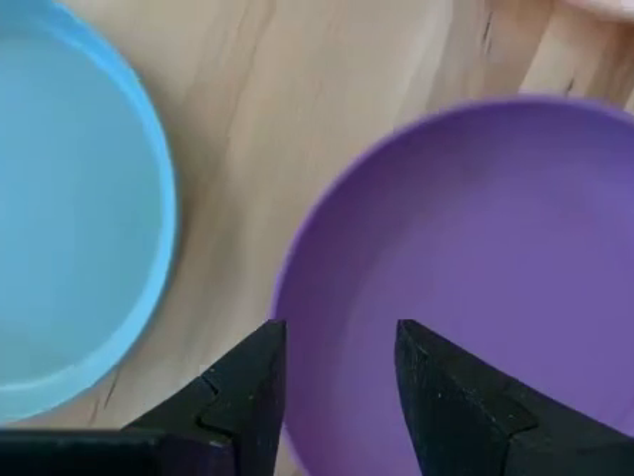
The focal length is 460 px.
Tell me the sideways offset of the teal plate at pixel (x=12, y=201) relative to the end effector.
Probably 14.1 centimeters to the left.

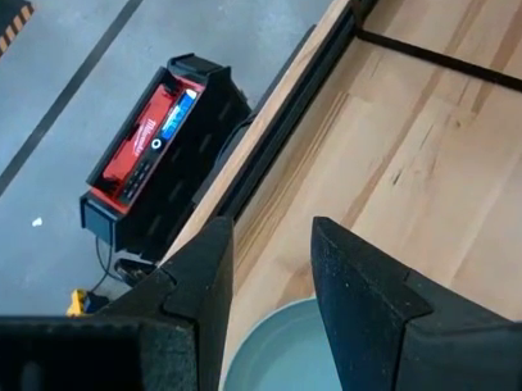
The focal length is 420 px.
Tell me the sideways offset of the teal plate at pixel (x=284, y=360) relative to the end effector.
Probably 2.6 centimeters to the right.

